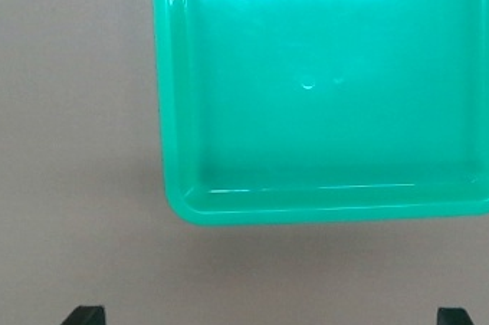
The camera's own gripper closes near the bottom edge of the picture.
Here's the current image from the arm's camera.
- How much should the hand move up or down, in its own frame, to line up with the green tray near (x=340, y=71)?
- Move 6.6 centimeters up.
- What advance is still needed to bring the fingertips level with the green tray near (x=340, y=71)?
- Estimated 38.1 centimeters.
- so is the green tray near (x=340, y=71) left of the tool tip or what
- No.
